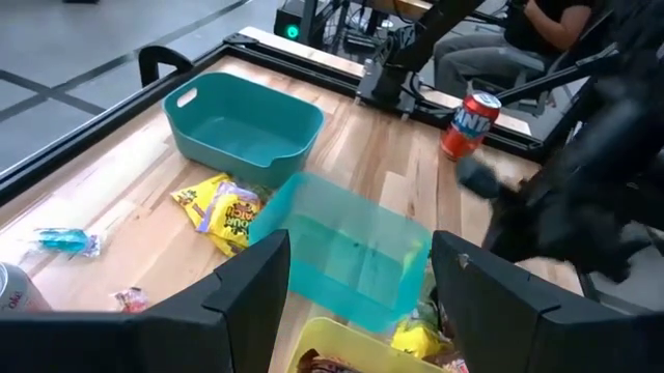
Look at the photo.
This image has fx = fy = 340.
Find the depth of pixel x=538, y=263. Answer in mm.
It's about 495 mm away.

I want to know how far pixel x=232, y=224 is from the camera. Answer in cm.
39.7 cm from the camera.

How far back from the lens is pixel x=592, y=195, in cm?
About 26.1 cm.

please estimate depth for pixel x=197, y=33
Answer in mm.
Close to 2799 mm.

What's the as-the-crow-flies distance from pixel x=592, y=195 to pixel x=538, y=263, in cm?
Estimated: 27.5 cm.

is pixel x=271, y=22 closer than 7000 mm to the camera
Yes.

